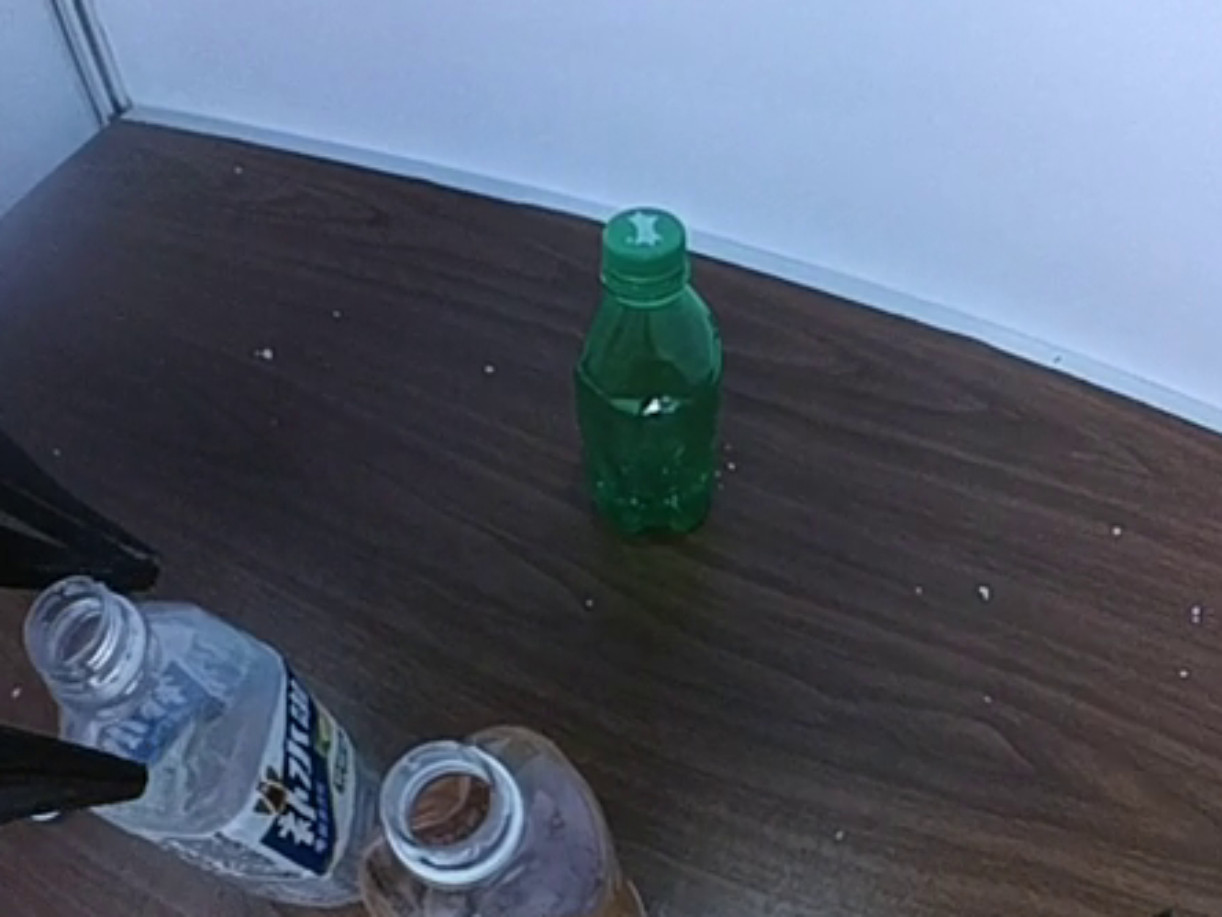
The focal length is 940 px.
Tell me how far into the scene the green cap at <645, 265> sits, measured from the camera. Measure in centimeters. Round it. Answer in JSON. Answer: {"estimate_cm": 31}
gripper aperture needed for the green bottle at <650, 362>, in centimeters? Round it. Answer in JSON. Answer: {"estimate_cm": 5}
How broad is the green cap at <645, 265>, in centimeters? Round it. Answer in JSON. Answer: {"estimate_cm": 3}
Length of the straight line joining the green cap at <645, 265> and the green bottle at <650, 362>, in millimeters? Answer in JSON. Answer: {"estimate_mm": 41}
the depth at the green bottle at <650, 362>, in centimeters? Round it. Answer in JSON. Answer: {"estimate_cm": 34}
